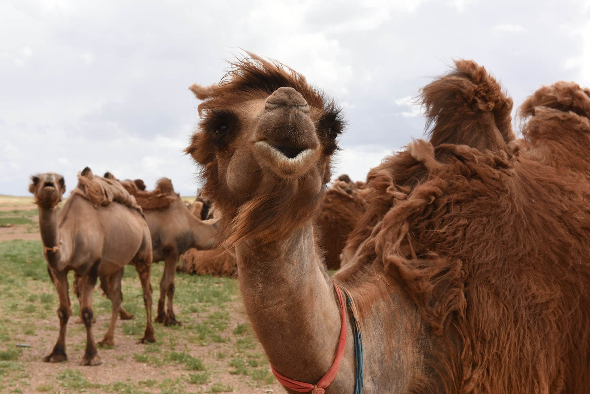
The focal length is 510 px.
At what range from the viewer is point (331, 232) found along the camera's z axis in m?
9.12

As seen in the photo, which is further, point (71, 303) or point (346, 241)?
point (71, 303)

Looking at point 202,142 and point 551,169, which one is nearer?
point 202,142

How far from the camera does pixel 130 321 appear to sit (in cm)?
966

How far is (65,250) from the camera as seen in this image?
681 cm

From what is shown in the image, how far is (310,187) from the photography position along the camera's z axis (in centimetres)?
170

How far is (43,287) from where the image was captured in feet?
41.1

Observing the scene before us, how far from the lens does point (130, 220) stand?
8398mm

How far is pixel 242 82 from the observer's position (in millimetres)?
1947

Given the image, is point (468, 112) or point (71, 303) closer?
point (468, 112)

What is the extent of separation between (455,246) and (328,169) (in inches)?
36.3

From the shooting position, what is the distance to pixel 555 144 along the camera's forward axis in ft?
11.5

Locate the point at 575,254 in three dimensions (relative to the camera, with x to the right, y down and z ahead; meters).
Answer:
(1.41, 0.29, 2.57)

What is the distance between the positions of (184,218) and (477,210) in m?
8.80

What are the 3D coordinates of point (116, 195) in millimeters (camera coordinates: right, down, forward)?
(-2994, -30, 8617)

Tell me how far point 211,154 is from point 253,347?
6666 mm

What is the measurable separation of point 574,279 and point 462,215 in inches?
24.0

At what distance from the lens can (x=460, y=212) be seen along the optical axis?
8.62 ft

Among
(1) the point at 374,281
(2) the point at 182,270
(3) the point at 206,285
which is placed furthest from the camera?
(2) the point at 182,270

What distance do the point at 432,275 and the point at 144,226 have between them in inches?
287

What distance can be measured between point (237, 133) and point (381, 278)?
1098mm

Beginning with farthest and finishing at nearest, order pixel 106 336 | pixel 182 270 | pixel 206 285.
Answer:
1. pixel 182 270
2. pixel 206 285
3. pixel 106 336

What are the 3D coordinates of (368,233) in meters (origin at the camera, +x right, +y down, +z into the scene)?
(0.42, 0.21, 2.95)
